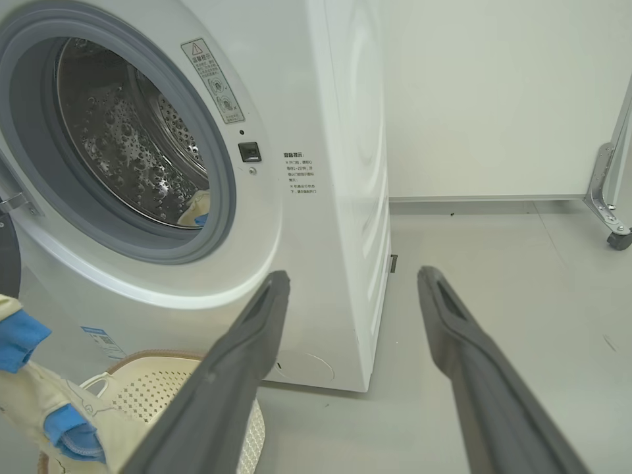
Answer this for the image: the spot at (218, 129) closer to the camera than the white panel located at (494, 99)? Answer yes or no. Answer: Yes.
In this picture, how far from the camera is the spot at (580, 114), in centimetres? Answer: About 76.1 cm.
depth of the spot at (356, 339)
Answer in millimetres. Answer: About 486 mm.
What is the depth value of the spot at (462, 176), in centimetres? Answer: About 92.1 cm.
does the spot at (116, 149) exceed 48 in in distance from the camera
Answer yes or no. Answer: No.
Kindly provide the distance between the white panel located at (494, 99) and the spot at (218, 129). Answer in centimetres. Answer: About 74.9 cm.
